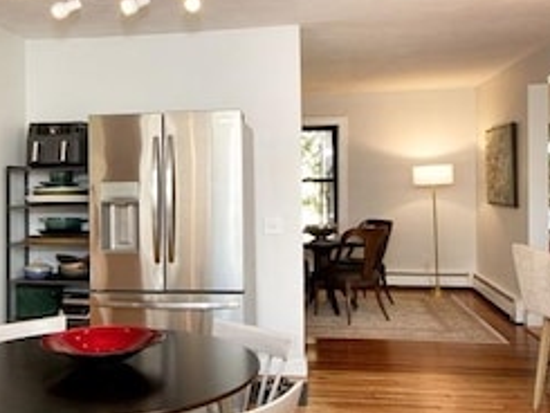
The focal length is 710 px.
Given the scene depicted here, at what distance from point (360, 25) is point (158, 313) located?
2385 mm

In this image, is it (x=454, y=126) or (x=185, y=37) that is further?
(x=454, y=126)

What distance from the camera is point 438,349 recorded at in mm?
5980

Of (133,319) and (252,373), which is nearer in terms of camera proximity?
(252,373)

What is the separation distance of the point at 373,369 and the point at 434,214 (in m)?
4.00

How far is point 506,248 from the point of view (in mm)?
7537

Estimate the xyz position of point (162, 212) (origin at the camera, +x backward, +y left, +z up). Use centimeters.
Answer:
(-420, 67, -3)

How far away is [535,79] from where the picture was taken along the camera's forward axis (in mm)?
6376

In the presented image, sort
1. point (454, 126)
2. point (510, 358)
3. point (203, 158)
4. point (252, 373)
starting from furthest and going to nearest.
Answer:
point (454, 126), point (510, 358), point (203, 158), point (252, 373)

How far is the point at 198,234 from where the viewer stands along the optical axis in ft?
13.8

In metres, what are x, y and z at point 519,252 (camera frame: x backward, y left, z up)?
(-4.67, -1.43, -0.26)

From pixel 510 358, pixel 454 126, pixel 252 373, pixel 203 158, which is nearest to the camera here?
pixel 252 373

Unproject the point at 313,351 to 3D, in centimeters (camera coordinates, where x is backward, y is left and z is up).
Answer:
(-578, -26, -110)

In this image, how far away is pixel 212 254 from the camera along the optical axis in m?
4.22

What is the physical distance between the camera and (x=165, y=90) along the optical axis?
4.93 metres

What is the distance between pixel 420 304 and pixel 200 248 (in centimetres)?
428

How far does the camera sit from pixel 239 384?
226 cm

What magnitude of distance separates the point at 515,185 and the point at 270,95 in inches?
122

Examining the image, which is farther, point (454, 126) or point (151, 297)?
point (454, 126)

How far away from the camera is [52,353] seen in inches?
100

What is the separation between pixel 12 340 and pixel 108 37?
2.69 meters

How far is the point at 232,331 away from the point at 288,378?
79.5 inches

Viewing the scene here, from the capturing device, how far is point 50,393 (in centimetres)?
210
